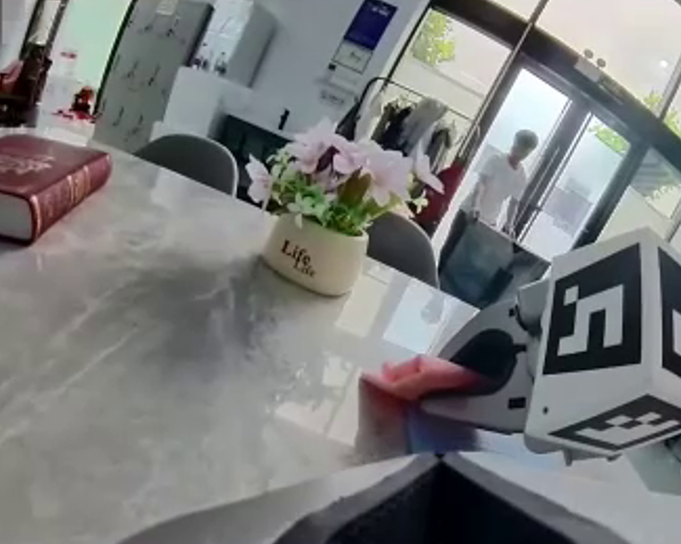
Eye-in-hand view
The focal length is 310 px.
(1) Compute the depth of the spot at column 642, row 404 in camera coordinates.
Solution: The camera is 0.07 m from the spot at column 642, row 404.
(2) Where in the image can you see any cloth? Don't guess: give "N/A" if it isn't shown.
Solution: column 422, row 381
